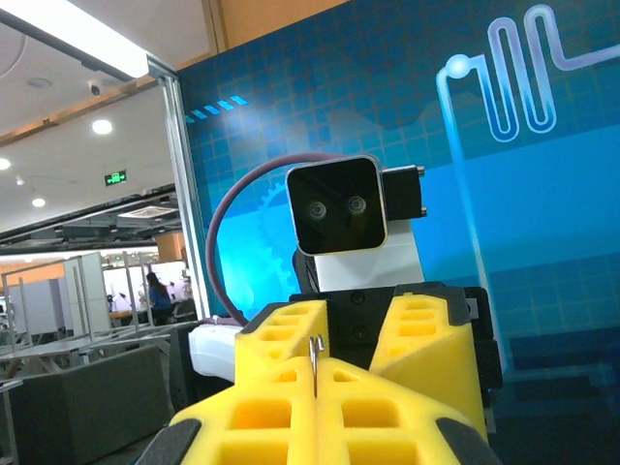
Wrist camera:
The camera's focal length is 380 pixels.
The range from the camera to the point at (x=536, y=168) is 60.1 cm.
The depth at the point at (x=100, y=232) is 455.7 cm.
The point at (x=528, y=147) lies at roughly 60.3 cm from the camera.
From the lens, the point at (x=515, y=279) is about 61.2 cm away.
Along the camera's viewing axis, the point at (x=218, y=313) is 77.2 cm out.
